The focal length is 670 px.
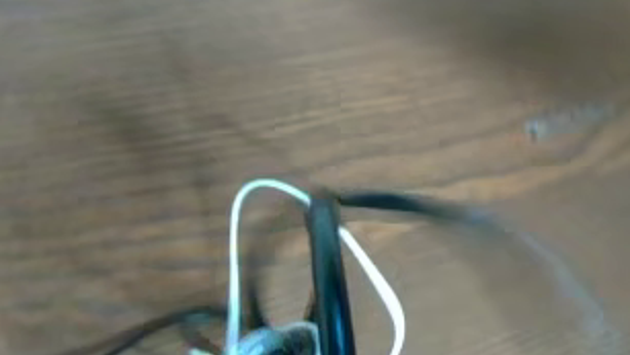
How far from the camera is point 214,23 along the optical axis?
424 millimetres

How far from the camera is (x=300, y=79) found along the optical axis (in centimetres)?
42.7

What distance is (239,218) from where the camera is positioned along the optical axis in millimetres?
386

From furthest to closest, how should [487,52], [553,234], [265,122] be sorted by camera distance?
1. [487,52]
2. [553,234]
3. [265,122]

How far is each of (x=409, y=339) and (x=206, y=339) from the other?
11.7 cm

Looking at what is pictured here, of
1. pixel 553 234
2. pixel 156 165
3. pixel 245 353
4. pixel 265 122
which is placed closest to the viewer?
pixel 245 353

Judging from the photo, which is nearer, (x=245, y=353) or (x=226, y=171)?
(x=245, y=353)

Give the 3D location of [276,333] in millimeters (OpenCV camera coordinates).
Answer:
(-21, 85, 365)

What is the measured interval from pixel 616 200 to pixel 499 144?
0.096 meters

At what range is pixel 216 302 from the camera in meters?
0.366

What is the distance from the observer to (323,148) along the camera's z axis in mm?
415

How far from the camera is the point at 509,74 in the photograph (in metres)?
0.474

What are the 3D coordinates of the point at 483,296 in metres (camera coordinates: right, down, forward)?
(0.105, 0.074, 0.410)

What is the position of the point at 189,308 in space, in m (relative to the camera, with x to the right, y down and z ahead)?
(-0.067, 0.071, 0.362)

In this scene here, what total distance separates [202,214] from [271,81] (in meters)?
0.098

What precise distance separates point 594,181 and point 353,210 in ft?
0.600

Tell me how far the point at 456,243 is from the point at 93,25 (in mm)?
258

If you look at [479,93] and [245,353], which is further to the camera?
[479,93]

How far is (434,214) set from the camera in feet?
1.376

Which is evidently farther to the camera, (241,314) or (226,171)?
(226,171)

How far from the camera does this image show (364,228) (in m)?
0.404

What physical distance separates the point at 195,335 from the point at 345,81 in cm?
18.6

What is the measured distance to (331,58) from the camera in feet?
1.439
